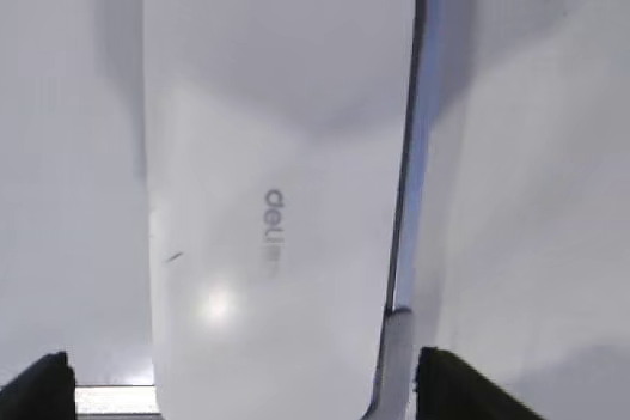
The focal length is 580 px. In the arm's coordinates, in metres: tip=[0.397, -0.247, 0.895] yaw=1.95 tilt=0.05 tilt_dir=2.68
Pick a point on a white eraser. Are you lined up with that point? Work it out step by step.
White eraser: pixel (277, 215)
Where the gripper would land: (237, 314)
Offset right in the image ≈ 0.010 m
Offset up in the image ≈ 0.026 m
Image right, in the arm's axes = (cos(yaw), sin(yaw)) = (cos(1.95), sin(1.95)) = (-0.370, 0.929)
Image up, in the arm's axes = (-sin(yaw), cos(yaw)) = (-0.929, -0.370)
Move = offset right × image right + offset up × image up = 0.010 × (-0.370, 0.929) + 0.026 × (-0.929, -0.370) = (-0.028, 0.000) m
Goal = tip + move = (0.397, -0.247) + (-0.028, 0.000) = (0.369, -0.247) m
Distance to move = √((-0.028)² + 0.000²) = 0.028 m
Lined up (within 0.02 m)? 0.028 ≥ 0.02, so no
